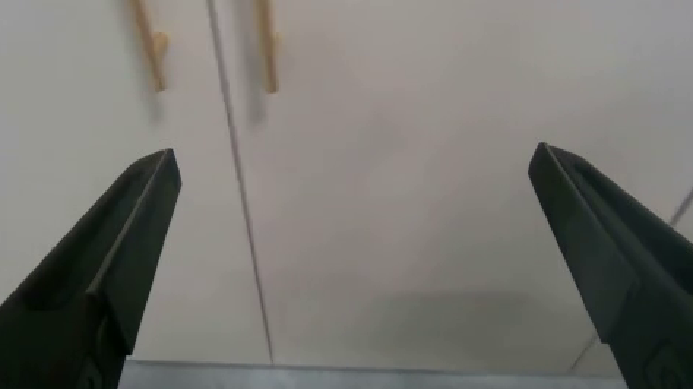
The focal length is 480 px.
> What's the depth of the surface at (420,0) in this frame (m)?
Approximately 0.304 m.
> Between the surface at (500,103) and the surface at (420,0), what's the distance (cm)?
Roughly 10.5 cm in a straight line.
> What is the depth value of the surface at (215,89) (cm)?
The surface at (215,89) sits about 34.9 cm away.
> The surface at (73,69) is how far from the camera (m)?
Somewhere near 0.333 m.
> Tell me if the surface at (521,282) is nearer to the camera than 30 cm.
no
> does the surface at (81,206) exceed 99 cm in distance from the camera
no
